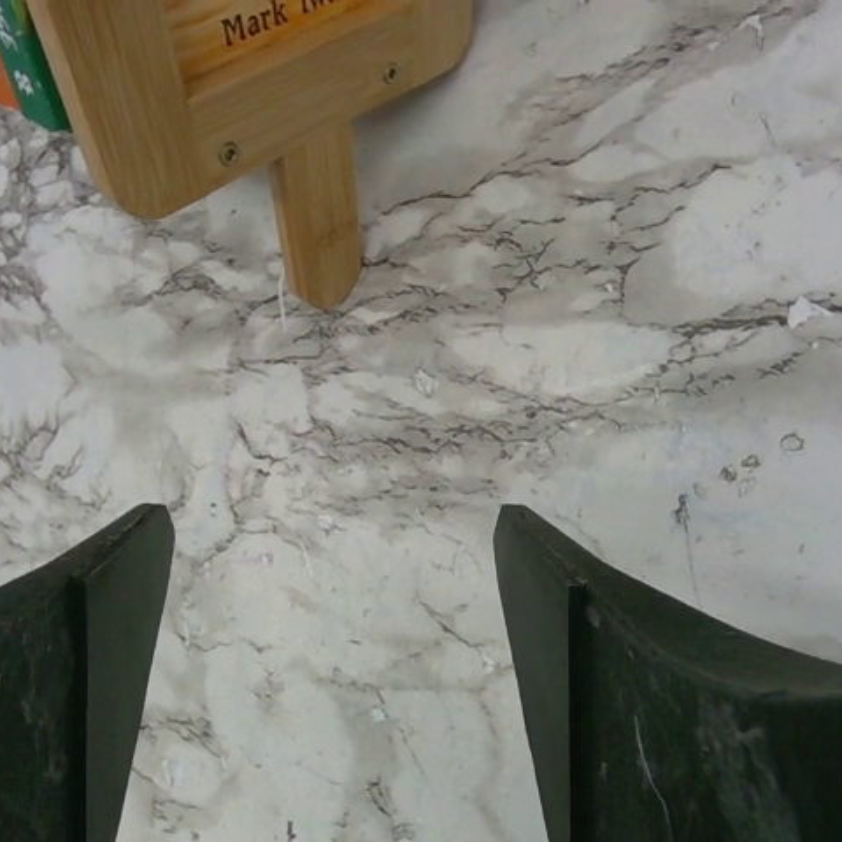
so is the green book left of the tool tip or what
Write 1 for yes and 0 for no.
1

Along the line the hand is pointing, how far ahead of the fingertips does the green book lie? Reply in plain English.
That'd be 133mm.

